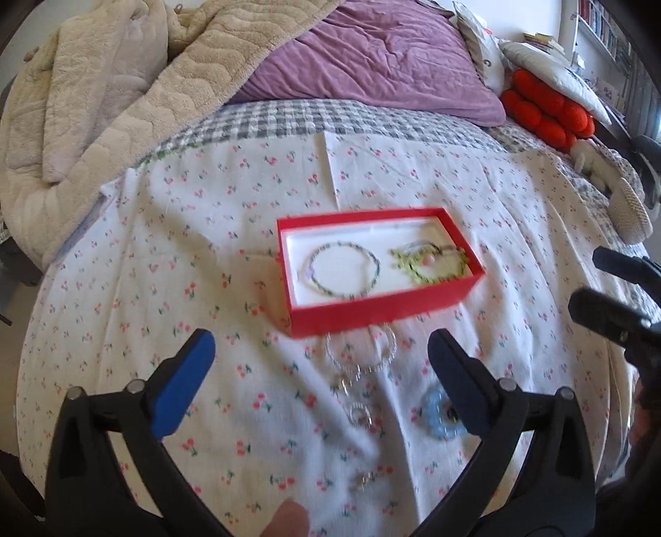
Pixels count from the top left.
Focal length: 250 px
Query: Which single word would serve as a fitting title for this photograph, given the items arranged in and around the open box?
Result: Jewellery
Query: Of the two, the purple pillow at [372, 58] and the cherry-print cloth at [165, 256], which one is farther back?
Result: The purple pillow
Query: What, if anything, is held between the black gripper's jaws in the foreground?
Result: The gripper's jaws are open and are not holding anything.
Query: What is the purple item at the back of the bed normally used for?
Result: It is normally used for supporting the head while resting or sleeping.
